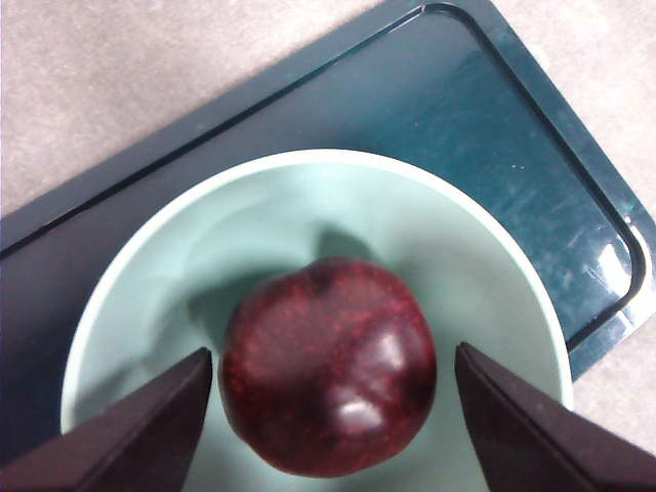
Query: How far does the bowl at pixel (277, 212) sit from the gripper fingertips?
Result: About 5.0 cm
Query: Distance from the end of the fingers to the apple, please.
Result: About 1.3 cm
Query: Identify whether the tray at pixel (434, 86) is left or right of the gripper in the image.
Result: Right
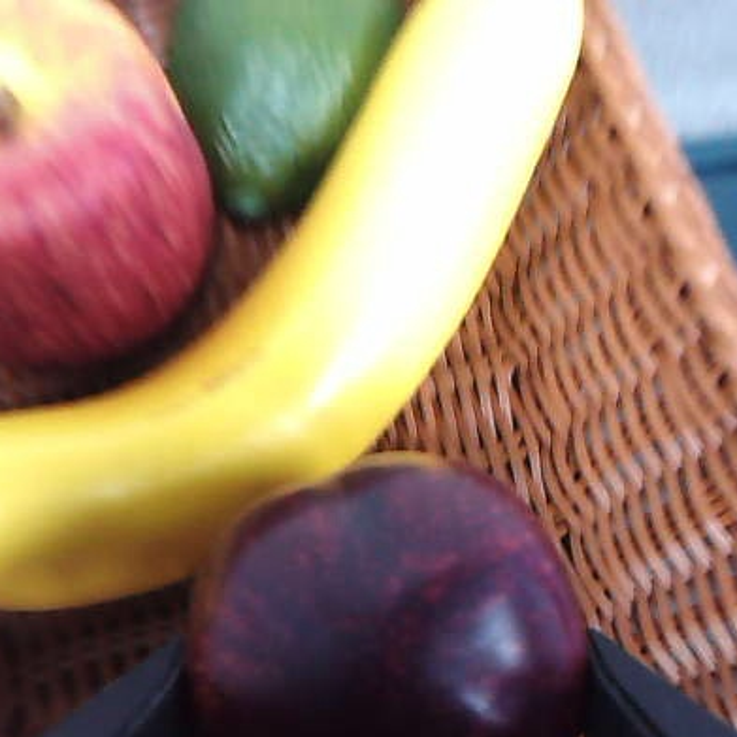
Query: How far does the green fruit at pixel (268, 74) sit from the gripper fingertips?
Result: About 13.6 cm
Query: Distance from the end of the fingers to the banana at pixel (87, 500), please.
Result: About 6.6 cm
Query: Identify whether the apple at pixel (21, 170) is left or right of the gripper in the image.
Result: Left
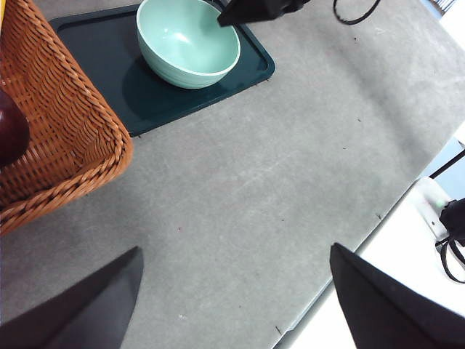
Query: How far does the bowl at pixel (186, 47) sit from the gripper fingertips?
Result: About 37.6 cm
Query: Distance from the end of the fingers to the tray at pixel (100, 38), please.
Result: About 36.7 cm
